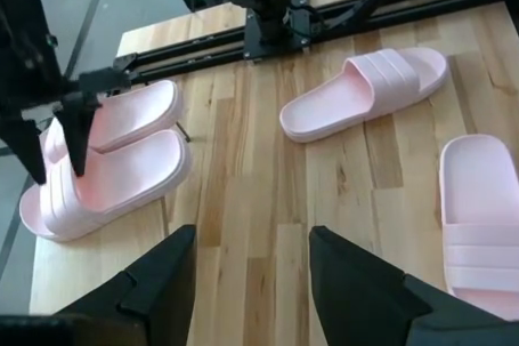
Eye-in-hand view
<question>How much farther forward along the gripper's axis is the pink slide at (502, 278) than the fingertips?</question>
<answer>0.225 m.</answer>
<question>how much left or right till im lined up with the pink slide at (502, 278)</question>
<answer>0.276 m right.</answer>
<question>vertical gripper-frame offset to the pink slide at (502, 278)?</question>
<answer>0.169 m down.</answer>
